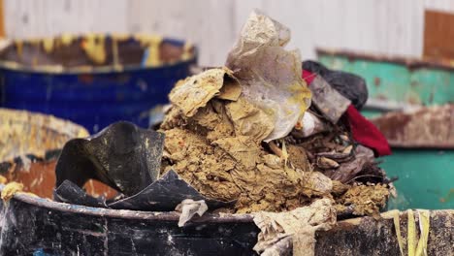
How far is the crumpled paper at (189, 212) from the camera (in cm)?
267.2
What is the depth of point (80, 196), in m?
2.898
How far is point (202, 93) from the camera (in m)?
3.047
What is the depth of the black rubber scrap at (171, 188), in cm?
272.9
